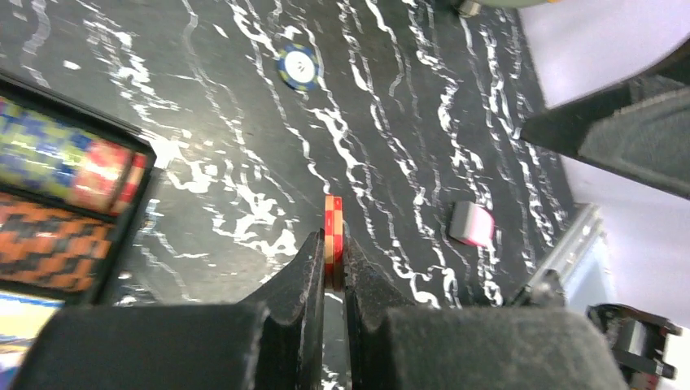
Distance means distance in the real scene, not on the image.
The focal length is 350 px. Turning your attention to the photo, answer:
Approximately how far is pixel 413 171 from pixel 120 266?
0.28 meters

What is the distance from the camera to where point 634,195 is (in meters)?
0.57

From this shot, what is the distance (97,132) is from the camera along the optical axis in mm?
197

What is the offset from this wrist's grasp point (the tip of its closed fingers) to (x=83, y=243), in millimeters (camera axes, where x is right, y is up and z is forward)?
(-127, -5, 27)

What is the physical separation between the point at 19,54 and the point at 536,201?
58.3 centimetres

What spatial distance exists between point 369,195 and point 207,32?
0.638 feet

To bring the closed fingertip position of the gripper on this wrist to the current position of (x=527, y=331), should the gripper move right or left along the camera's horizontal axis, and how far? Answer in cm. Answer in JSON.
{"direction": "right", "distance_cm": 2.0}

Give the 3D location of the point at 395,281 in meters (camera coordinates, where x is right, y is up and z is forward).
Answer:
(0.058, -0.084, 0.356)

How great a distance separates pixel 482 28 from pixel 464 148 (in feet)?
0.56

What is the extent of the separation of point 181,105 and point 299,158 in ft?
0.33

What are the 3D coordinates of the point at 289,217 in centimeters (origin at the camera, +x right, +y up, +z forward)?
(-4.1, -1.6, 29.3)

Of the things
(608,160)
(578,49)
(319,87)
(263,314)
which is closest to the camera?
(263,314)

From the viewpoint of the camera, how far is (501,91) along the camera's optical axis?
48.2 centimetres

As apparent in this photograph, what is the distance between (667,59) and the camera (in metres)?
0.18

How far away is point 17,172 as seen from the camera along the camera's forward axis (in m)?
0.17

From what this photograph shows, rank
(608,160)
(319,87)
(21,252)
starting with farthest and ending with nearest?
(319,87) → (21,252) → (608,160)

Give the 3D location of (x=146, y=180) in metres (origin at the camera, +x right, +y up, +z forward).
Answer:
(-0.110, 0.010, 0.200)

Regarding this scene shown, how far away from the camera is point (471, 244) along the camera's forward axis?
416mm

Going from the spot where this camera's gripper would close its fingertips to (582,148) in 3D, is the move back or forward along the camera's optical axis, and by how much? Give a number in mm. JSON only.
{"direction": "back", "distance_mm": 22}

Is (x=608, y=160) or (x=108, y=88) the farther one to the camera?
(x=108, y=88)

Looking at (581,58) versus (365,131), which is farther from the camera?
(581,58)

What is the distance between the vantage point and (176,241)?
0.24 meters

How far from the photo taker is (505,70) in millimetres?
489

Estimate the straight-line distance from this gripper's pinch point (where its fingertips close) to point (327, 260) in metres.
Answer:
0.03

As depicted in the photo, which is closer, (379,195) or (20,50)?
(20,50)

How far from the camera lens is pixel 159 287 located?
0.24m

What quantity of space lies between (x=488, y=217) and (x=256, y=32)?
31.7cm
